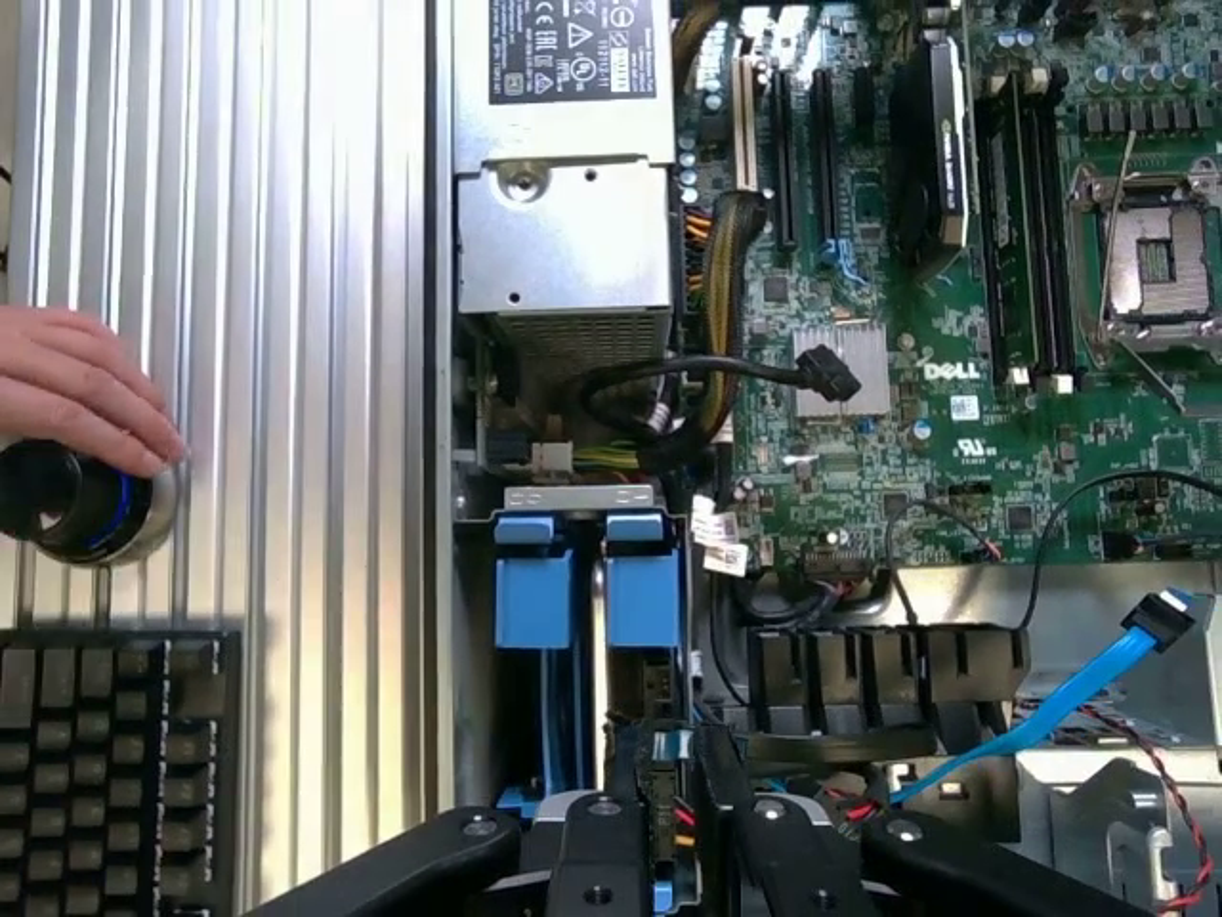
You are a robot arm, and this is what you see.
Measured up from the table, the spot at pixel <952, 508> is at 2 cm.
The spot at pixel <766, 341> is 2 cm above the table.
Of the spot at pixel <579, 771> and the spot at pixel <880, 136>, the spot at pixel <880, 136> is lower.
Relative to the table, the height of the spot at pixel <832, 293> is 2 cm.
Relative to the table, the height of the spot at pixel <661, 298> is 16 cm.
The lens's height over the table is 37 cm.
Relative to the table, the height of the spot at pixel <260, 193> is 0 cm.
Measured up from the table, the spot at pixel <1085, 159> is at 2 cm.
